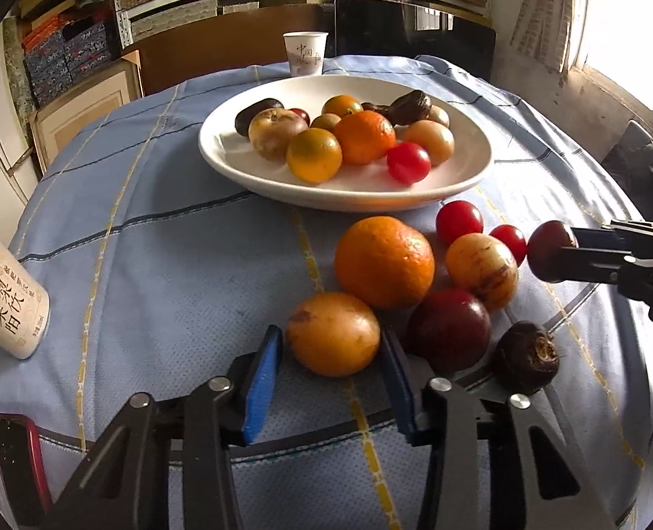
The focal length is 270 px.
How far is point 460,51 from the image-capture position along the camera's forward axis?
38.92 inches

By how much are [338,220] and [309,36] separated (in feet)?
1.15

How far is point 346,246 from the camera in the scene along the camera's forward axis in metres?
0.12

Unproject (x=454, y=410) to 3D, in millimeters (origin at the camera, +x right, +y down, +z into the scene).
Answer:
(35, 41, 62)

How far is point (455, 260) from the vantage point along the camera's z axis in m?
0.12

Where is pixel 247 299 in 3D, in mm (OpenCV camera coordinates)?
(-42, 19, 142)

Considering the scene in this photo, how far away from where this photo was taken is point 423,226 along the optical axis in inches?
6.88

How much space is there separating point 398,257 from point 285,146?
12.2 cm

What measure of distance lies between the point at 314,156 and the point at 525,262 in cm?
16.5

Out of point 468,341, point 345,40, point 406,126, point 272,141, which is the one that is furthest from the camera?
point 345,40

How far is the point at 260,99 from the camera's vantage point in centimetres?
25.4

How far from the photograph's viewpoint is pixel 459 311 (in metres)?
0.10

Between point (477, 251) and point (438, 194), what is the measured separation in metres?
0.04

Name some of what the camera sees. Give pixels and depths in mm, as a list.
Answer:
- yellow fruit (333,333): 104 mm
- blue cloth (155,248): 162 mm
- dark red fruit (449,328): 101 mm
- white bowl (253,181): 143 mm

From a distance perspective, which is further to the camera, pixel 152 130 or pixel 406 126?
pixel 152 130

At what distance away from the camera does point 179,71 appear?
0.83 metres

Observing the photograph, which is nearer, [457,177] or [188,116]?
[457,177]

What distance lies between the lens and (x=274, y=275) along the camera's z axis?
15.1cm
